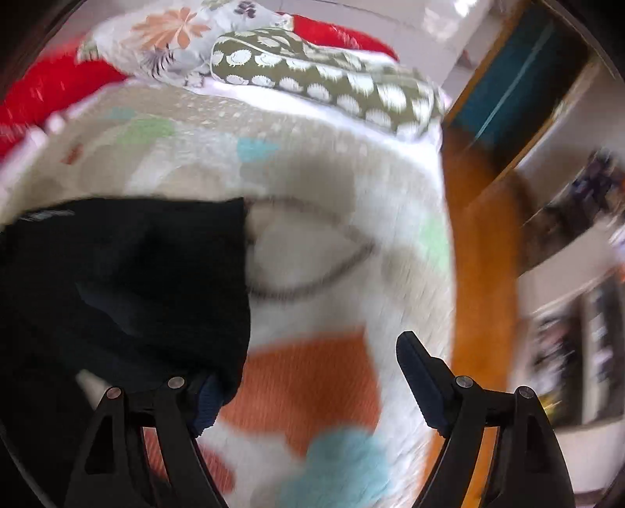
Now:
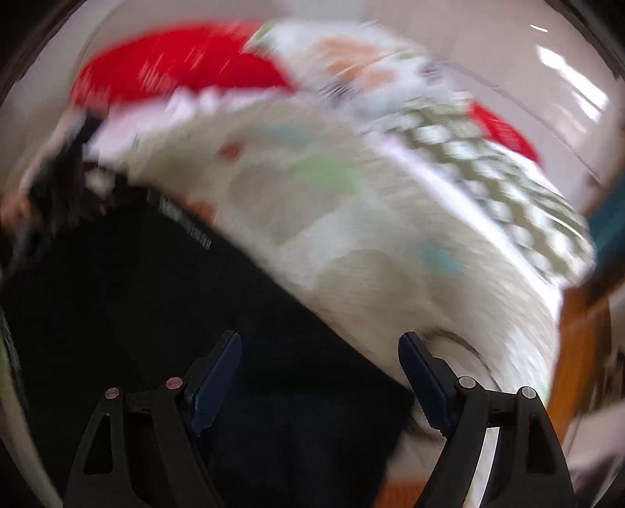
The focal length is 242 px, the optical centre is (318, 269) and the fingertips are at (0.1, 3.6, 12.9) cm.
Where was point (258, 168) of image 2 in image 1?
[94, 155]
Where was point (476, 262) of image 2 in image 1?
[298, 138]
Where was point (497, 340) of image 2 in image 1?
[340, 191]
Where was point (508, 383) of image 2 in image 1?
[369, 222]
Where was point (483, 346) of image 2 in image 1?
[322, 200]
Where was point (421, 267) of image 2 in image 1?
[239, 159]
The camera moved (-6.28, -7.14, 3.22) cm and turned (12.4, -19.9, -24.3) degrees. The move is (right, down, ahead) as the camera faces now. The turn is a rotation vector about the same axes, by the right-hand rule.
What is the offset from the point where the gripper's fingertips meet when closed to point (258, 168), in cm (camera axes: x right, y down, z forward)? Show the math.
Same point in image 1: (94, 155)
Lens distortion: too large to triangulate
Depth ≈ 27.0 cm
Right of the camera ≈ -7.4 cm
Down from the camera ≈ -12.4 cm
Offset = (right, down, depth) - fingertips = (-7.4, -12.4, 27.0) - (0.1, 3.6, 12.9) = (-7.5, -16.0, 14.1) cm
Between the fingers? no
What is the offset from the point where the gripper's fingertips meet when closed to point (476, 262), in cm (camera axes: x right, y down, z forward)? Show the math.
Same point in image 1: (298, 138)
Lens distortion: too large to triangulate
Depth ≈ 24.4 cm
Right of the camera ≈ 18.9 cm
Down from the camera ≈ -0.8 cm
Offset = (right, down, depth) - fingertips = (18.9, -0.8, 24.4) - (0.1, 3.6, 12.9) = (18.8, -4.4, 11.5) cm
Between the fingers? no
